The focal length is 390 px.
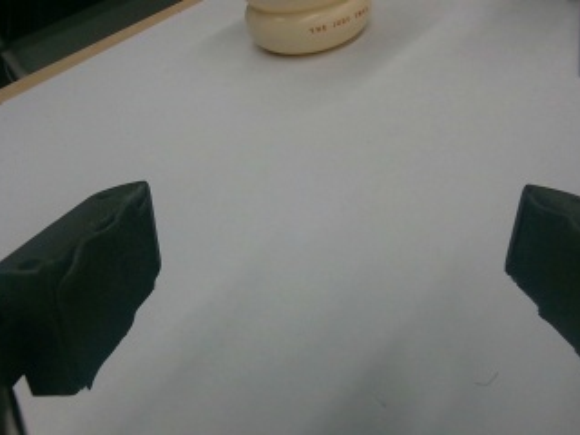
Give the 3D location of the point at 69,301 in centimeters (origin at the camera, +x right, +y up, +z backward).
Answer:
(-3.6, -1.4, -6.6)

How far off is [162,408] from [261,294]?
0.181ft

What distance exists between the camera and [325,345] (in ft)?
0.477

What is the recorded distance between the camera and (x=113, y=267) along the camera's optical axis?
77 mm

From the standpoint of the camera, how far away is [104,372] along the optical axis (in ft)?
0.510

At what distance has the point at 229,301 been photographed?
0.167 m

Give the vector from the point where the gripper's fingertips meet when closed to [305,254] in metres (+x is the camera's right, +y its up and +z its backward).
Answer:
(-0.007, -0.015, -0.065)

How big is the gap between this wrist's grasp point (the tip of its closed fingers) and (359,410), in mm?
64

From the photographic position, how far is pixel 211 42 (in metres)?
0.366

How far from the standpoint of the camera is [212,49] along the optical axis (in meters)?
0.354

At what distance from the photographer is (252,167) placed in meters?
0.226

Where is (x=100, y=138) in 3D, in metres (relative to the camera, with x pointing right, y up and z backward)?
(-0.133, 0.055, -0.281)

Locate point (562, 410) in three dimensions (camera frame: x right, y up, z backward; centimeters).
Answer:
(8.3, -5.9, -11.6)

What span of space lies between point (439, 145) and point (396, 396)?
0.134m

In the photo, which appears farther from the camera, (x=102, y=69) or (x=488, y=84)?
(x=102, y=69)

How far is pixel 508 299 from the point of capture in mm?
143

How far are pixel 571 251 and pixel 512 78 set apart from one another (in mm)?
209

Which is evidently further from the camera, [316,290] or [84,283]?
[316,290]

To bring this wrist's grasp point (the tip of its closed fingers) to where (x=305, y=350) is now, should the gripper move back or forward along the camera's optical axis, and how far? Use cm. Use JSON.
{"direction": "forward", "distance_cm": 3.4}

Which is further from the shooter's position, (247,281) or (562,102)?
(562,102)

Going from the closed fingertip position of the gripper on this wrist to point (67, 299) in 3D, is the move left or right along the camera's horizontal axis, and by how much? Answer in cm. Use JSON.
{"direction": "left", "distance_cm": 5.1}

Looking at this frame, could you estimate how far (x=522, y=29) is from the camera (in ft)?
0.912

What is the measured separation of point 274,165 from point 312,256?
7.0cm

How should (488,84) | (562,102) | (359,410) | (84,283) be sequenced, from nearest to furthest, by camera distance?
1. (84,283)
2. (359,410)
3. (562,102)
4. (488,84)

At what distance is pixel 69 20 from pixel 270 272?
68.47 inches

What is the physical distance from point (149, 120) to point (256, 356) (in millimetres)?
204

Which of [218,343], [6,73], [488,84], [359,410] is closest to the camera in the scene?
[359,410]
